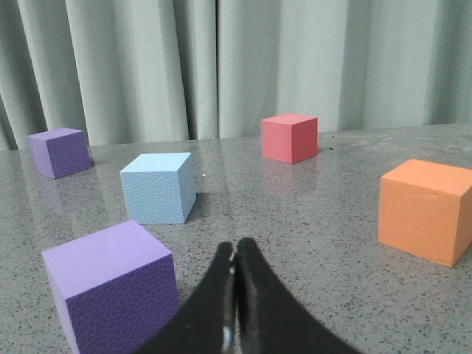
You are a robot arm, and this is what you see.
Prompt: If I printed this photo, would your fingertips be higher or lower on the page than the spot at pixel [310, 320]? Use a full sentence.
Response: In the photo, the fingertips appear higher than the spot at pixel [310, 320].

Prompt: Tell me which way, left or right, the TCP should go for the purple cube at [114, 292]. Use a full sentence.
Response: In this image, the purple cube at [114, 292] sits on the gripper's left.

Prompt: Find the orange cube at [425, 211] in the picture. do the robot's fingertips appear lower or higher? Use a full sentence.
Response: The robot's fingertips are lower in the picture.

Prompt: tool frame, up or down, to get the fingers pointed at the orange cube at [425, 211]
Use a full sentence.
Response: In the gripper frame, the vertical direction toward the orange cube at [425, 211] is down.

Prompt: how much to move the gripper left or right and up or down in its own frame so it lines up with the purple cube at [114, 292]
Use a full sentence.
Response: The in-plane displacement from the gripper axis to the purple cube at [114, 292] amounts to 2.7 inches to the left and 2.4 inches down.

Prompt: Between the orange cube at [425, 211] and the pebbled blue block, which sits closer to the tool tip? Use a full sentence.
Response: Among the orange cube at [425, 211] and the pebbled blue block, the end effector's fingertips are closer to the orange cube.

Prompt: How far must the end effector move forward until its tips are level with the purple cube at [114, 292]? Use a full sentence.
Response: The along-axis distance from the fingertips to the purple cube at [114, 292] works out to 2.5 inches.

